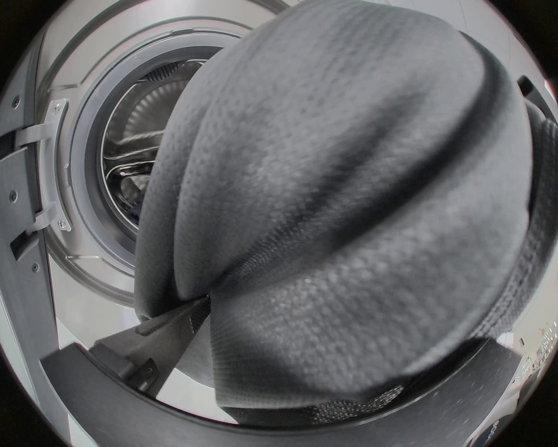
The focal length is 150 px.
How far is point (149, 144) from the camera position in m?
0.272

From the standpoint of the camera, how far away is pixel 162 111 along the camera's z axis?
25.4 cm

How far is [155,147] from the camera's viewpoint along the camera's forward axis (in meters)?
0.276

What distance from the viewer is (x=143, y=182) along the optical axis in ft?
1.063
